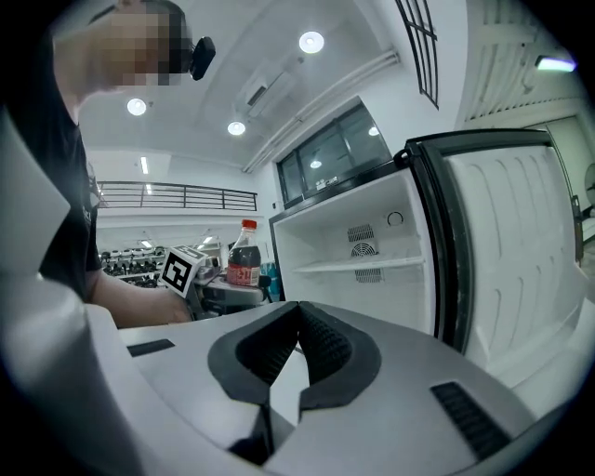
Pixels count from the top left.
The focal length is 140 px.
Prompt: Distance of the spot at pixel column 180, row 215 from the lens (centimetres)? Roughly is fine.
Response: 339cm from the camera.

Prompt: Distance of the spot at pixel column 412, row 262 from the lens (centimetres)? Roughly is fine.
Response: Somewhere near 23cm.

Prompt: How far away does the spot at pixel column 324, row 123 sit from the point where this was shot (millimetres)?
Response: I'd say 3479mm.

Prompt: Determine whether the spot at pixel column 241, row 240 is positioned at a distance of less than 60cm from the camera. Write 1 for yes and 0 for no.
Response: 1

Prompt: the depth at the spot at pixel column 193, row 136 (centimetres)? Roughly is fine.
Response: 339cm, roughly.

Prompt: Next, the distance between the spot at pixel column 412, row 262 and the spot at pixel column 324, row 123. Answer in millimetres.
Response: Around 4674mm.

